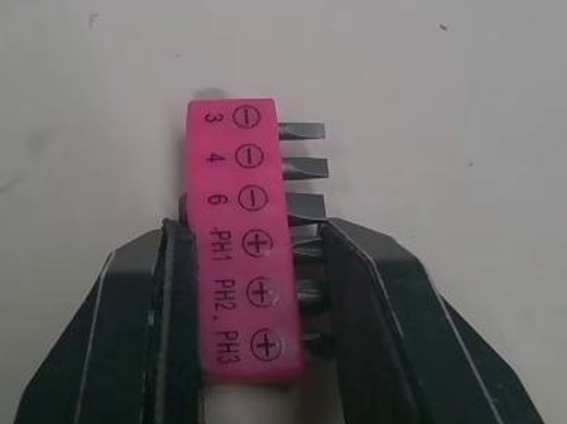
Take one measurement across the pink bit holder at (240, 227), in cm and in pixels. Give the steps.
Real size ≈ 4.7 cm
Opposite edges: (227, 99), (256, 382)
Apparent size = √((256 − 227)² + (382 − 99)²) = 284 px
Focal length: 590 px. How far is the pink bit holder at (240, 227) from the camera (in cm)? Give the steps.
Distance from the camera = focal length × real size ÷ apparent size = 590 × 4.7 ÷ 284 = 9.8 cm
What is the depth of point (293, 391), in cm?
9.4
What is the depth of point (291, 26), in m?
0.135
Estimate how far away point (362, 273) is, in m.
0.076
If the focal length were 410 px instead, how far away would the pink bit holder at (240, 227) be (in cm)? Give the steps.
Distance from the camera = focal length × real size ÷ apparent size = 410 × 4.7 ÷ 284 = 6.8 cm
